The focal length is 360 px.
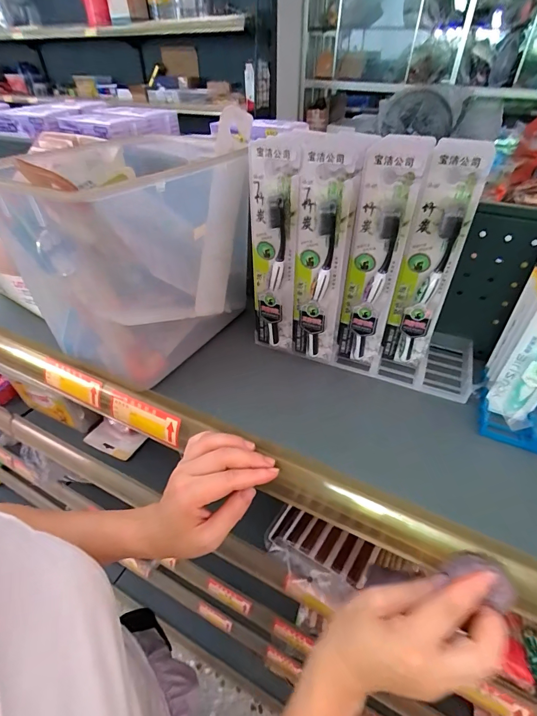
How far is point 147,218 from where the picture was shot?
42.1 centimetres

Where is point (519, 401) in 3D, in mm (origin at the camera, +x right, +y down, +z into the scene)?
(253, 44, 365)

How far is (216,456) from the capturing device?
32.5cm

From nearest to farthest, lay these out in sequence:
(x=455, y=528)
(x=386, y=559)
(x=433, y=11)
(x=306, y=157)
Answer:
1. (x=455, y=528)
2. (x=306, y=157)
3. (x=386, y=559)
4. (x=433, y=11)

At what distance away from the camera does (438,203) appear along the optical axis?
33.8 cm

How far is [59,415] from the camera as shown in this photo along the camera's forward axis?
2.201 feet

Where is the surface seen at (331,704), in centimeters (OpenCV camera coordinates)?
(4.7, 25.8, 26.9)

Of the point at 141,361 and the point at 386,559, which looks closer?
the point at 386,559

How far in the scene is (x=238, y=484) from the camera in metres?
0.314

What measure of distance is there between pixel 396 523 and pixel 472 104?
2454mm

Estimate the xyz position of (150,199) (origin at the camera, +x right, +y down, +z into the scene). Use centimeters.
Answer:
(-13.0, -17.5, 40.0)

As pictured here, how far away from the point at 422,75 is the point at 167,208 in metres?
2.443

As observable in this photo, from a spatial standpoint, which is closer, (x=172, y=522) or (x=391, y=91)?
(x=172, y=522)

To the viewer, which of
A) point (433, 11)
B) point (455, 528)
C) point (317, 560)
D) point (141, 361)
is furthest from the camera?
point (433, 11)

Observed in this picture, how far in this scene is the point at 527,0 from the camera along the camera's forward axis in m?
1.684

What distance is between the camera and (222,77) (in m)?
2.177

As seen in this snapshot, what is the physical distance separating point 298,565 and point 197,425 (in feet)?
0.872

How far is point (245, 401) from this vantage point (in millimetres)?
497

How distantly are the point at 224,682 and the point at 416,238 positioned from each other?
4.483ft

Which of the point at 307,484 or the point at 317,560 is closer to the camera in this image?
the point at 307,484

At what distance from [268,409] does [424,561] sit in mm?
252

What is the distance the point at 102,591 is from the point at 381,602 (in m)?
0.212

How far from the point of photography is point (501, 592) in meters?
0.260
